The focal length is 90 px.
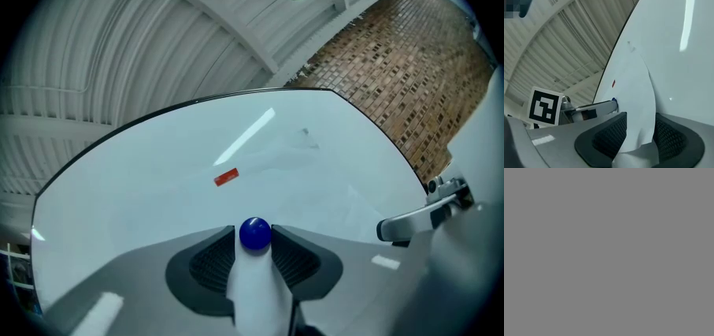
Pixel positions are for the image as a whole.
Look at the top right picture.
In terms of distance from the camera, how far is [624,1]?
3.120 ft

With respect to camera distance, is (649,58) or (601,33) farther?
(601,33)

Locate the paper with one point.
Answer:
[636,93]

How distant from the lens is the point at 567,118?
0.558 ft

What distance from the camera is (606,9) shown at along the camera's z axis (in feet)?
3.50

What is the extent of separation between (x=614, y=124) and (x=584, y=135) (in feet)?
0.11

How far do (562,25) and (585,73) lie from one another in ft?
3.55

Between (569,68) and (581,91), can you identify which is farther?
(581,91)

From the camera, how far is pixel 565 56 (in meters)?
1.67

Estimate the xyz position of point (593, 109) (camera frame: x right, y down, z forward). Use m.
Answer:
(-0.035, 0.056, 0.198)

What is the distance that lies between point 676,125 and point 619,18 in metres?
1.55

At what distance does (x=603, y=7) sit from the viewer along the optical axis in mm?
1046

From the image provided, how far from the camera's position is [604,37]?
143.5cm

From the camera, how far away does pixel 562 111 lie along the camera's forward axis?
17.1 centimetres

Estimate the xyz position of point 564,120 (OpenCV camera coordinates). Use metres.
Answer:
(-0.088, 0.072, 0.169)

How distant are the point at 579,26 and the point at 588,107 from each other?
150.6 centimetres

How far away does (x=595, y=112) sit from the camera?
7.83 inches

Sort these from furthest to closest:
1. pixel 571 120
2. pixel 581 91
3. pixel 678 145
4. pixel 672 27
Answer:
pixel 581 91
pixel 571 120
pixel 672 27
pixel 678 145
